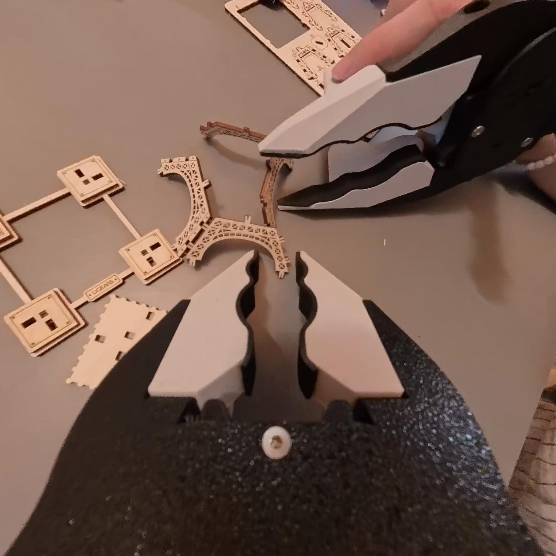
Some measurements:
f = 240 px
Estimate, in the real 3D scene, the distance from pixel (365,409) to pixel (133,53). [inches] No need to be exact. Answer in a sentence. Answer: Pixel (365,409) and pixel (133,53) are 10 inches apart.
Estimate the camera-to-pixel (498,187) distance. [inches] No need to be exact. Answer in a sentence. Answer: From where the picture was taken, pixel (498,187) is about 9 inches away.
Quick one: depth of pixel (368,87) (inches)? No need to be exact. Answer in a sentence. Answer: Measured from the camera, pixel (368,87) is 4 inches away.
